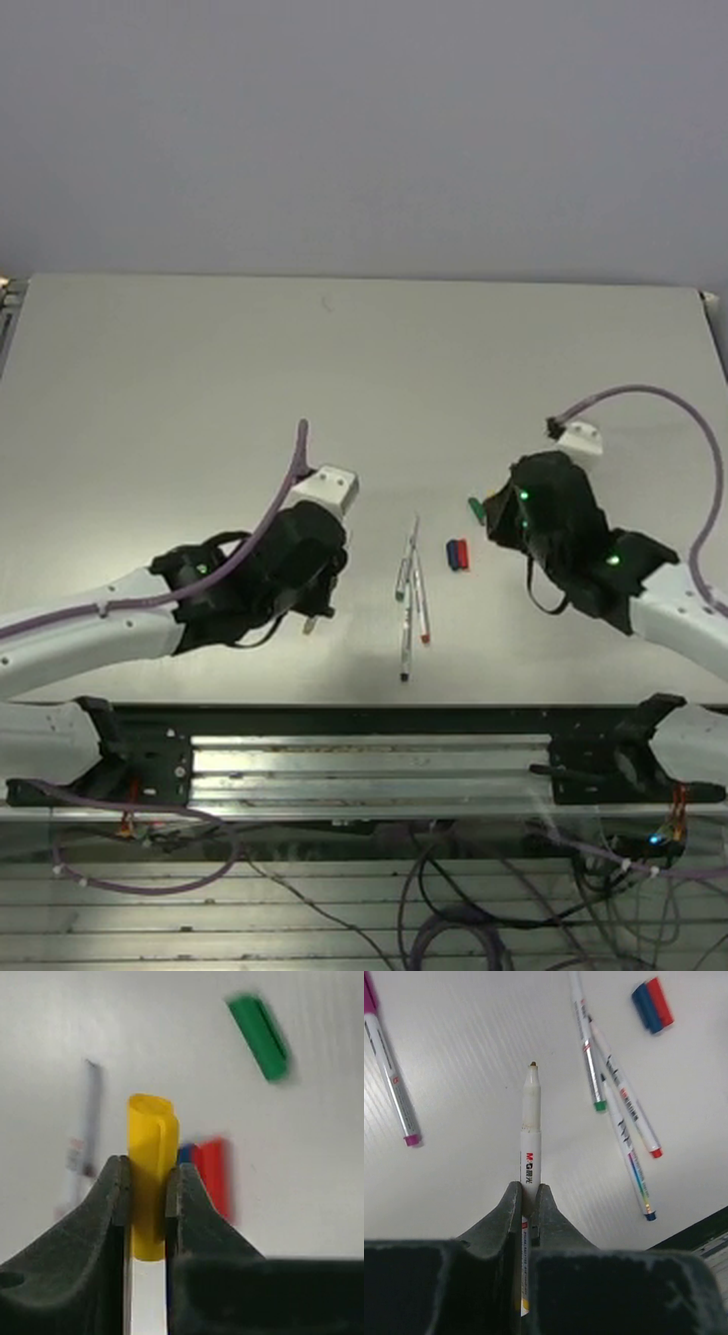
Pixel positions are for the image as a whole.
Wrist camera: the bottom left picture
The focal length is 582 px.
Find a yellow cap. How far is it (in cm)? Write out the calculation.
Position in the image: (151, 1126)
Endpoints: (153, 1097), (153, 1260)
Size in pixels = 1260 − 1097 = 163 px
Physical size ≈ 3.9 cm
Distance from the camera = focal length × physical size ÷ size in pixels = 582 × 3.9 ÷ 163 = 13.9 cm
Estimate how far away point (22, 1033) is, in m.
0.305
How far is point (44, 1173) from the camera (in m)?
0.294
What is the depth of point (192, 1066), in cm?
27.2
